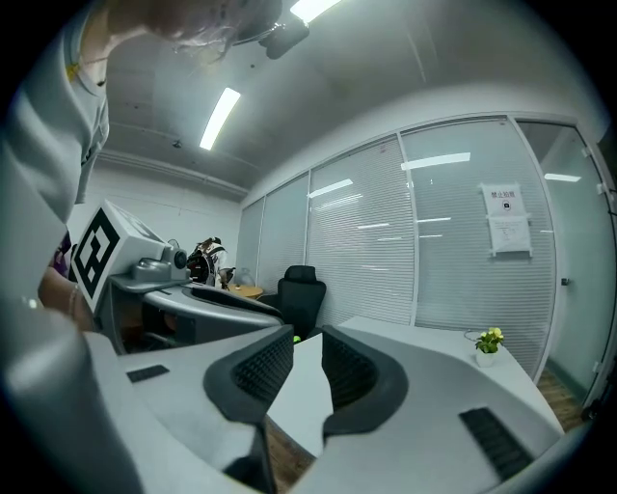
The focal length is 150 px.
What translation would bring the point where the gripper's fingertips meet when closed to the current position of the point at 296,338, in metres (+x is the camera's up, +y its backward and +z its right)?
(-0.716, -1.033, -0.096)

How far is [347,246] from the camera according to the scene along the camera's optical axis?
1268mm

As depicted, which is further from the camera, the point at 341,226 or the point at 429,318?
the point at 341,226

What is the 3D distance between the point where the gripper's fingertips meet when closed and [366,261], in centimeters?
113.6

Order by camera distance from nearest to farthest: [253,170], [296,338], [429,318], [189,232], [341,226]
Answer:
[429,318] < [296,338] < [341,226] < [189,232] < [253,170]

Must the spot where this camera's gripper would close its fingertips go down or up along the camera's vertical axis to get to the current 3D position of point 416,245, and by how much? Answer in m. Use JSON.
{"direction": "up", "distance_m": 0.077}

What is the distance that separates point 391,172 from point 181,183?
3.446 metres

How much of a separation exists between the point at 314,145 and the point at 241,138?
4.993 ft

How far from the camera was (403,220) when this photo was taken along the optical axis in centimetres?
97.3

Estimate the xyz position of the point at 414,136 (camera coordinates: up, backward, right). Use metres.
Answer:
(0.983, -0.914, 0.923)

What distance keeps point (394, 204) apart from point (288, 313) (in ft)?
4.347

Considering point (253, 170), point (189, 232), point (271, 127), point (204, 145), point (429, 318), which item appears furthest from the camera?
point (253, 170)

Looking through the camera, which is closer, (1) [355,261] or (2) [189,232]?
(1) [355,261]

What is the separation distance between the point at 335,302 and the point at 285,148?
2438 millimetres

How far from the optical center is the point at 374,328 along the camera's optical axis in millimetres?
832

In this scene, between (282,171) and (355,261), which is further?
(282,171)

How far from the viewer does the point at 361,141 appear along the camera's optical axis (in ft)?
4.154

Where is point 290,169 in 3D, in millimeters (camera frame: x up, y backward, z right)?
(1179, -1986, -263)

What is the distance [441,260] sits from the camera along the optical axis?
767 mm

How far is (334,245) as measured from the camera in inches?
53.74

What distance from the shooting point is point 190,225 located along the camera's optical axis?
91.08 inches

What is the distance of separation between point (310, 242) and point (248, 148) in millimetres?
2416

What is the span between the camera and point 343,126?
1.431 metres

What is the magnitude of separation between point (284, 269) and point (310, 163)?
1.394 m

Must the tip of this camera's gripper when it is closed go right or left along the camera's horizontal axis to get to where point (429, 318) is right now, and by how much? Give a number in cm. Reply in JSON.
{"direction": "right", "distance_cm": 82.2}

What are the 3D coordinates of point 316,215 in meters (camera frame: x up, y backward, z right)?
(0.363, -1.555, 0.090)

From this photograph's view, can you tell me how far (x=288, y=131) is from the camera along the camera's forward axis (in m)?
2.106
